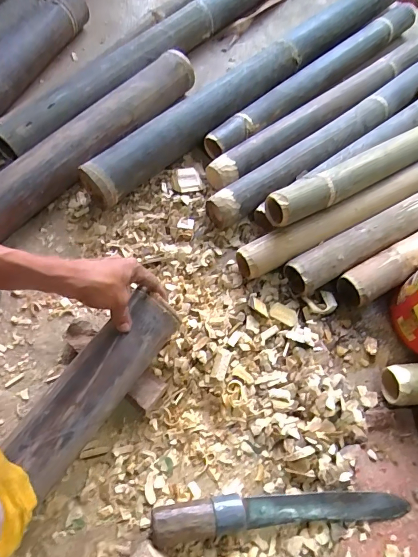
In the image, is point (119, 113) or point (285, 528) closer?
point (285, 528)

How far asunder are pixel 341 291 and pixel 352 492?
280 millimetres

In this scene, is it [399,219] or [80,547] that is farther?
[399,219]

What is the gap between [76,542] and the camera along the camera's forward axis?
0.451 m

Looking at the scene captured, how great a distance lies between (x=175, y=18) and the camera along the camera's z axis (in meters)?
0.730

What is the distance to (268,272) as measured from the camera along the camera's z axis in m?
0.593

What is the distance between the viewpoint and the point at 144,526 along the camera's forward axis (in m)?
0.463

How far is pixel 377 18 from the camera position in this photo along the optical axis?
30.33 inches

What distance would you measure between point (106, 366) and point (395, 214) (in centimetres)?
49.0

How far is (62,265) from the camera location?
37.3cm

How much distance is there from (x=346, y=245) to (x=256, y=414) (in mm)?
282

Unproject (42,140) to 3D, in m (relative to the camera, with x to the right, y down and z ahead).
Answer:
(-0.277, -0.230, 0.635)

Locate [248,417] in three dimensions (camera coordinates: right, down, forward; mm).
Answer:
(54, 188, 517)

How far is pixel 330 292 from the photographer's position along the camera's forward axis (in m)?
0.601

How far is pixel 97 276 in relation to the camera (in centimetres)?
39.6

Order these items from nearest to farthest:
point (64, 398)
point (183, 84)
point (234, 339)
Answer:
point (64, 398)
point (234, 339)
point (183, 84)

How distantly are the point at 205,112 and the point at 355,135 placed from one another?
265 millimetres

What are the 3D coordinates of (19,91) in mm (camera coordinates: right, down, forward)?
(-359, -355, 723)

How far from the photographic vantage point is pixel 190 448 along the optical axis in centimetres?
50.4

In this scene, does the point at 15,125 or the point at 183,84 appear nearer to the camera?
the point at 15,125

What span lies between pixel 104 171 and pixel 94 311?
0.741 feet

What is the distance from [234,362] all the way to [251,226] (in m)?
0.231

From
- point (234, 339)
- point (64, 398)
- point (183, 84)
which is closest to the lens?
point (64, 398)
